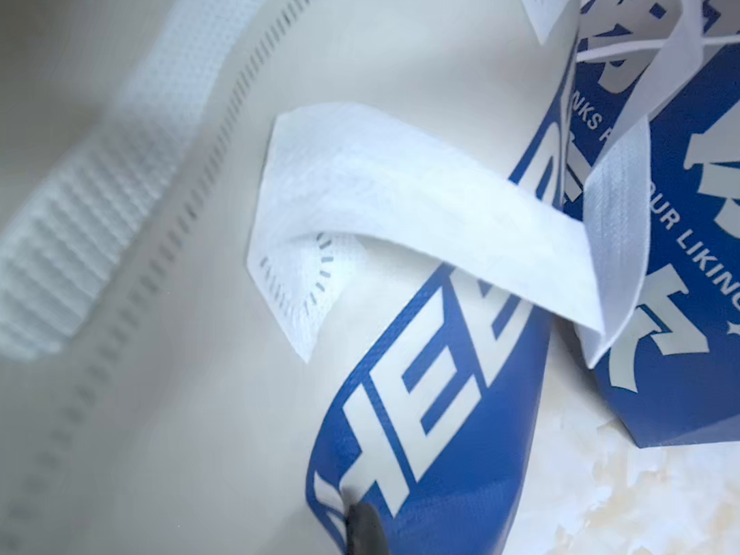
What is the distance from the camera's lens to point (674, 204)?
7.27 inches

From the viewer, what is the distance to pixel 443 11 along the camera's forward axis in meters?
0.085

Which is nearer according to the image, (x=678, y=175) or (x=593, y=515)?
(x=678, y=175)

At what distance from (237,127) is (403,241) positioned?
0.120ft

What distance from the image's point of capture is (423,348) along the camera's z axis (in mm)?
106

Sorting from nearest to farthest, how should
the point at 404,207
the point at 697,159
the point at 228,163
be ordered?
the point at 228,163
the point at 404,207
the point at 697,159

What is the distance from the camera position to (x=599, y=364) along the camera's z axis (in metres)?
0.246

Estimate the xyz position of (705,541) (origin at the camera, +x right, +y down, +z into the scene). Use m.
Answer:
(0.160, 0.119, 0.233)

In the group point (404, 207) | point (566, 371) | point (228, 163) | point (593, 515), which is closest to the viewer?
point (228, 163)

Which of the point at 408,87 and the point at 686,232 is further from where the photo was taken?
the point at 686,232

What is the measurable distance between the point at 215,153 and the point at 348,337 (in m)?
0.046

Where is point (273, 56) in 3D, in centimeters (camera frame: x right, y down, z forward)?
(-1.4, -3.0, 6.6)

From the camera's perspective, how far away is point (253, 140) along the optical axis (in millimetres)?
68

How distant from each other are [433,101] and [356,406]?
6.1cm

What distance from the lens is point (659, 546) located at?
23.1cm

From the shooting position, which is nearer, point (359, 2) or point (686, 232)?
point (359, 2)

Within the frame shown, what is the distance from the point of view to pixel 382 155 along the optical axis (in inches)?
3.23

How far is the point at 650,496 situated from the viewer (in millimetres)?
242

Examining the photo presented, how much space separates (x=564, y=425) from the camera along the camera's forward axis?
25.8 centimetres

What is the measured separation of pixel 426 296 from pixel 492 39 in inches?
2.04

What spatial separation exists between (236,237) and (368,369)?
43 mm

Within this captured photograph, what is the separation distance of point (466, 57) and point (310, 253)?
0.160 ft

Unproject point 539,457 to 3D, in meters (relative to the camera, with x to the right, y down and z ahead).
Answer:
(0.088, 0.089, 0.249)
